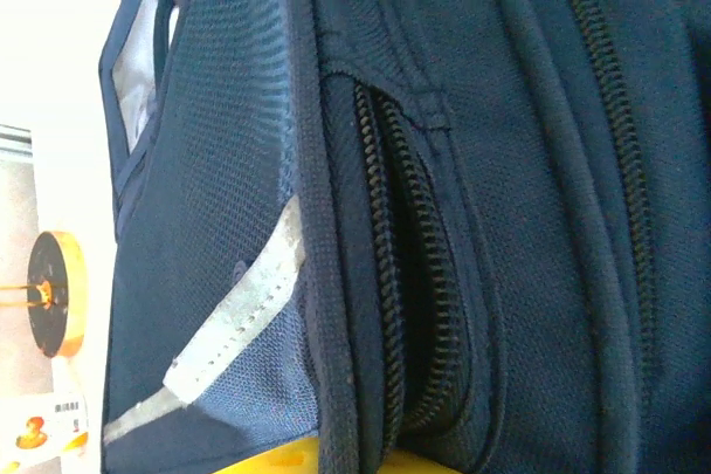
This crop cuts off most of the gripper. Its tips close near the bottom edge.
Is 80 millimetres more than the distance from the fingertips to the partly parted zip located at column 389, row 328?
Yep.

